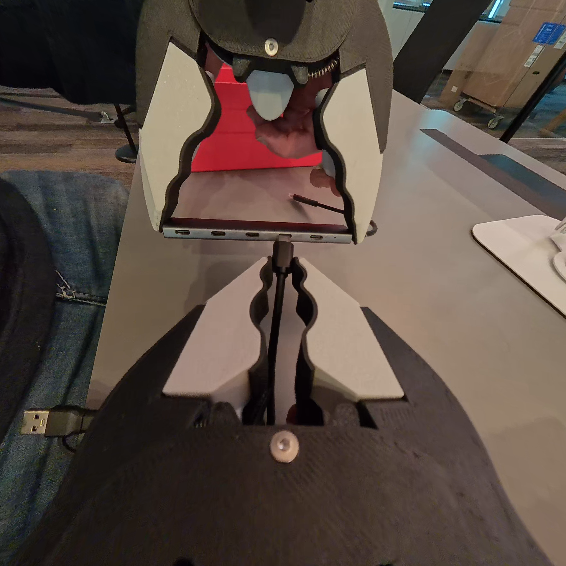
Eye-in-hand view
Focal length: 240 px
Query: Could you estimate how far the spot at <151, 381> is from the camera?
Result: About 6.6 cm.
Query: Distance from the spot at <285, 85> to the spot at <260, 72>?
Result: 1.5 cm or so.
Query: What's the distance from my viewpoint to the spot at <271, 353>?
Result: Somewhere near 13.0 cm.
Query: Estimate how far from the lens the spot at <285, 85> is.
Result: It's 13.3 cm away.
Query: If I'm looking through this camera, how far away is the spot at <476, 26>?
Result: I'd say 287.7 cm.
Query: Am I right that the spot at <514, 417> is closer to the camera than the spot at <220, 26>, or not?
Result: no
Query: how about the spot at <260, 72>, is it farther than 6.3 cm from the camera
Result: yes
